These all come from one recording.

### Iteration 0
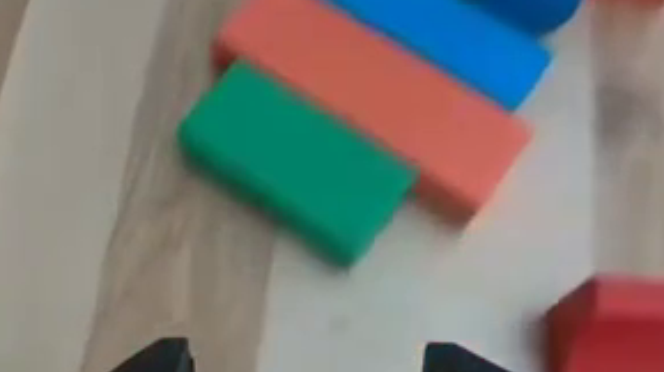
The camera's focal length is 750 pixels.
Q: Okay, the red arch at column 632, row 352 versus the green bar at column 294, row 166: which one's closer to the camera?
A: the red arch
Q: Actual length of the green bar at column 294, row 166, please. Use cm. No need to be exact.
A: 6 centimetres
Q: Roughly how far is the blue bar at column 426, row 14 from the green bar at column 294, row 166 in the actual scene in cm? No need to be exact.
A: 6 centimetres

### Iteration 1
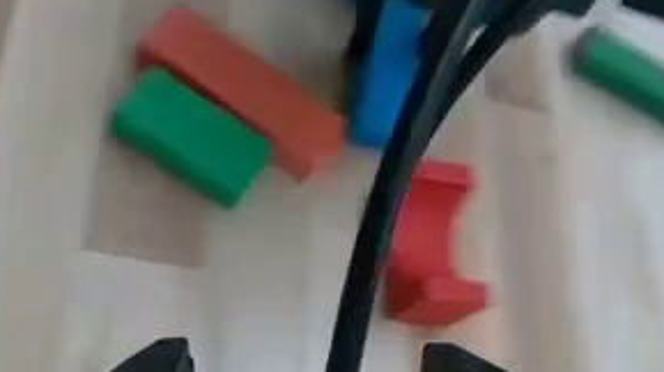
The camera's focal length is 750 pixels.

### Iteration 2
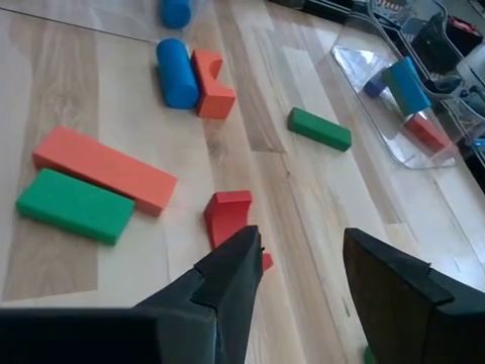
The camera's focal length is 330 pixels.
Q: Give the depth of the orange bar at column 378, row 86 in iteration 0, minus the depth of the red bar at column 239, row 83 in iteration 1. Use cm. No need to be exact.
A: -10 centimetres
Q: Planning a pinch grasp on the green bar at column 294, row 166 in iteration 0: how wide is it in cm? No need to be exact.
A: 3 centimetres

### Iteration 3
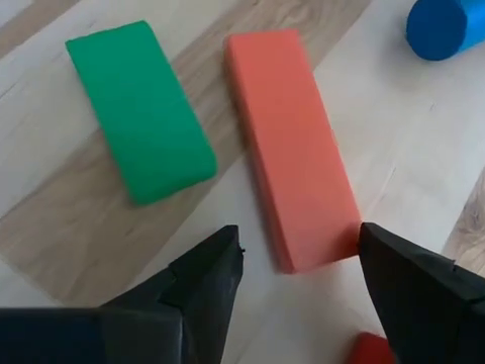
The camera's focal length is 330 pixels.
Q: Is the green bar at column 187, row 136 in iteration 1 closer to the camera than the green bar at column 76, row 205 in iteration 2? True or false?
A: false
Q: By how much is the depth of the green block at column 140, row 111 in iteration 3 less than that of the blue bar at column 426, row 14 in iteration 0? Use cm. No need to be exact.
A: 11 centimetres
